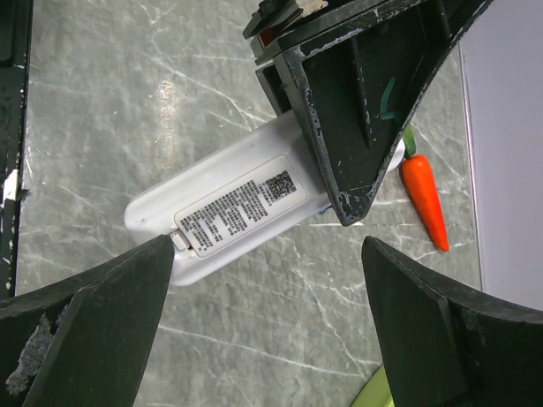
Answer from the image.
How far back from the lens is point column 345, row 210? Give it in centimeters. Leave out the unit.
15.6

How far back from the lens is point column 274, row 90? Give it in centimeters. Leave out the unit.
16.8

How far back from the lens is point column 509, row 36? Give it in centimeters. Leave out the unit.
63.9

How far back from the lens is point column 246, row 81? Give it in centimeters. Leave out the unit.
46.5

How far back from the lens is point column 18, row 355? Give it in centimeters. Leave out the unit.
6.4

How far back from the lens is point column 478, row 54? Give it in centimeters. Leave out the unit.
69.2

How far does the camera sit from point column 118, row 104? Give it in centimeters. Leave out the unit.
38.9

